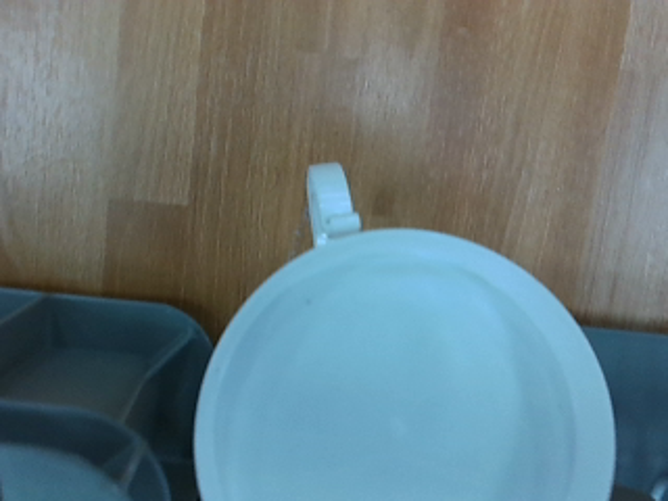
Q1. Tell me whether the spot at pixel 577,172 is closer to the camera than the spot at pixel 458,479.
A. Yes
B. No
A1. B

Q2. How far is the spot at pixel 264,472 away from the spot at pixel 577,172?
A. 0.564m
B. 0.177m
C. 0.099m
D. 0.316m
A2. B

Q3. distance camera the spot at pixel 264,472
A. 0.163m
B. 0.103m
C. 0.408m
D. 0.258m
A3. B

Q4. Could you figure out which of the spot at pixel 101,136 and the spot at pixel 456,460 is farther away?
A. the spot at pixel 456,460
B. the spot at pixel 101,136
A4. B

Q5. Camera-to-spot at pixel 328,366 range?
A. 0.031m
B. 0.057m
C. 0.106m
D. 0.196m
A5. C

Q6. What's the length of the vector from the spot at pixel 328,366 to the spot at pixel 456,460?
A. 0.039m
B. 0.026m
C. 0.059m
A6. B

Q7. How far does the spot at pixel 510,53 sit from the spot at pixel 101,136?
A. 0.072m
B. 0.294m
C. 0.145m
D. 0.035m
A7. C

